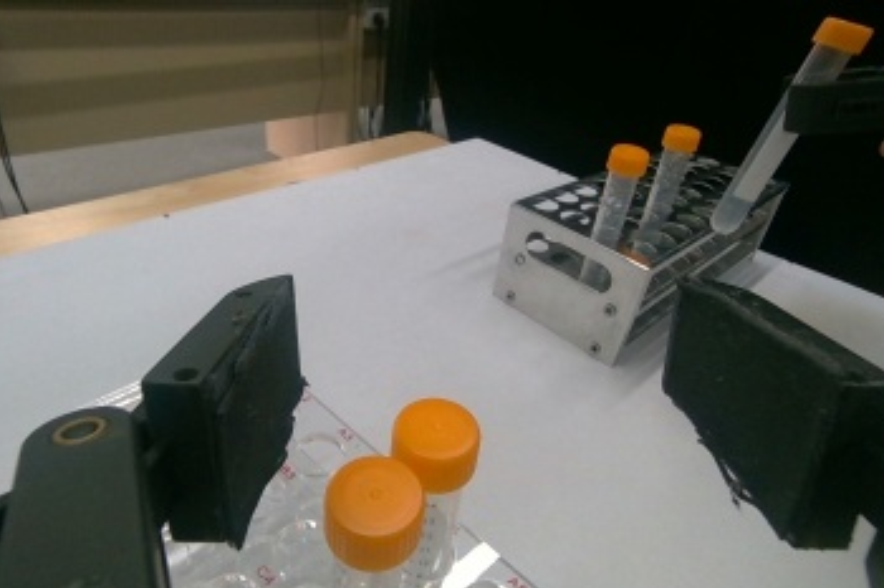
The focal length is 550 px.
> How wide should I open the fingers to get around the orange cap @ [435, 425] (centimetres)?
about 2.0 cm
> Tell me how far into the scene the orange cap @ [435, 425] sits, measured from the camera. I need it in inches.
about 5.1 in
